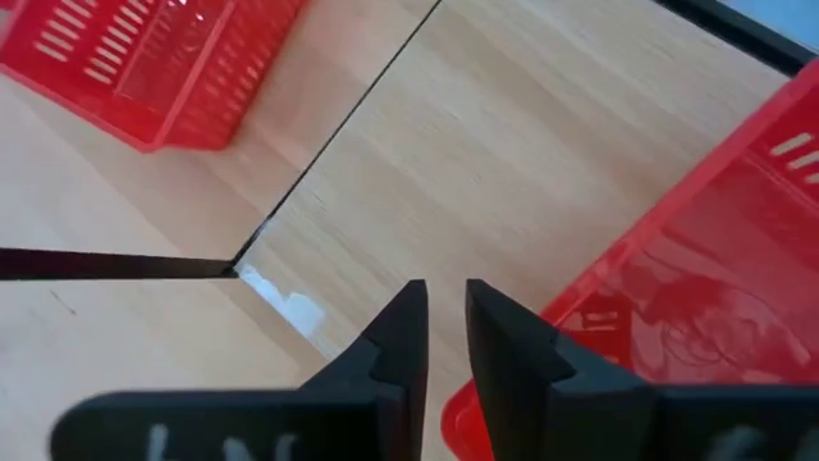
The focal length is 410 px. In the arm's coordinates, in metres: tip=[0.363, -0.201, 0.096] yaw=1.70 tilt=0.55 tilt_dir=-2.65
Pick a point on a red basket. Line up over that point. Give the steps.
Red basket: pixel (151, 64)
Going straight down, the gripper lands at: (465, 295)
Offset right in the picture ≈ -0.189 m
Offset up in the picture ≈ 0.135 m
Picture right, in the arm's axes = (cos(yaw), sin(yaw)) = (cos(1.70), sin(1.70)) = (-0.129, 0.992)
Picture up, in the arm's axes = (-sin(yaw), cos(yaw)) = (-0.992, -0.129)
Move = offset right * picture right + offset up * picture up = -0.189 * (-0.129, 0.992) + 0.135 * (-0.992, -0.129) = (-0.110, -0.205) m
Goal = tip + move = (0.363, -0.201) + (-0.110, -0.205) = (0.253, -0.406) m
Length of the move = sqrt((-0.110)^2 + (-0.205)^2) = 0.233 m
Lined up already (within 0.02 m)? 0.233 >= 0.02, so no
